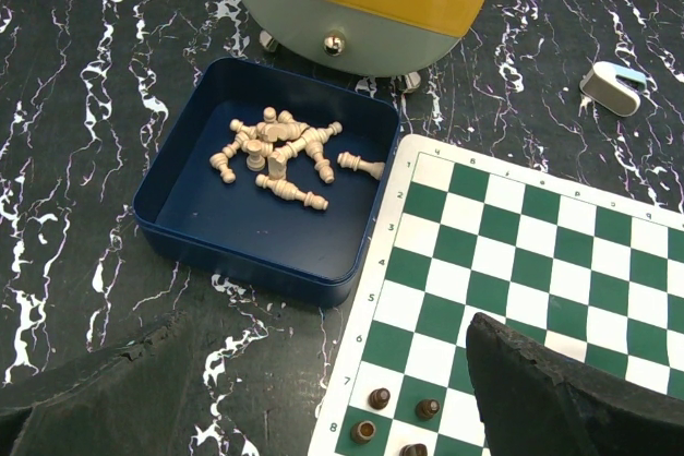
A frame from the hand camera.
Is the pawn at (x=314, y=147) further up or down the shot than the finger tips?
In the shot, the pawn at (x=314, y=147) appears further up.
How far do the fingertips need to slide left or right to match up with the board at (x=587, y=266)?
About 23.7 cm to the right.
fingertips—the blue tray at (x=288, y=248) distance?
I estimate 27.4 cm.
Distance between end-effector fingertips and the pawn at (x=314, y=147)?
Around 32.5 cm to the pawn at (x=314, y=147).
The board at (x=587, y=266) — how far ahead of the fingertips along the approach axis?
I'd say 19.9 cm.
